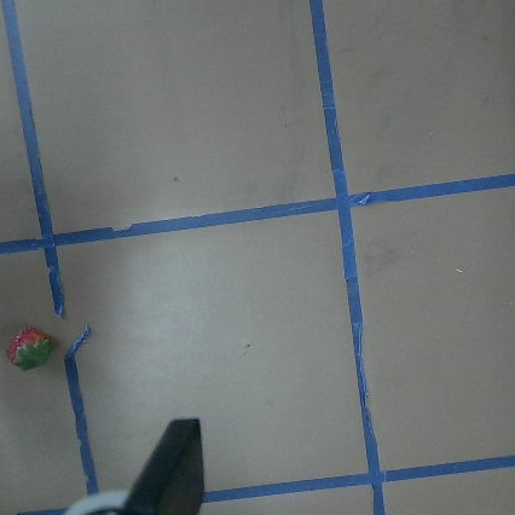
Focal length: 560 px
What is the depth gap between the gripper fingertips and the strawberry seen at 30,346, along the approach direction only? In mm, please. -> 269 millimeters
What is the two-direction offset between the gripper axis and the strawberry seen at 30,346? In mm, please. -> 246 millimeters to the left, then 64 millimeters down
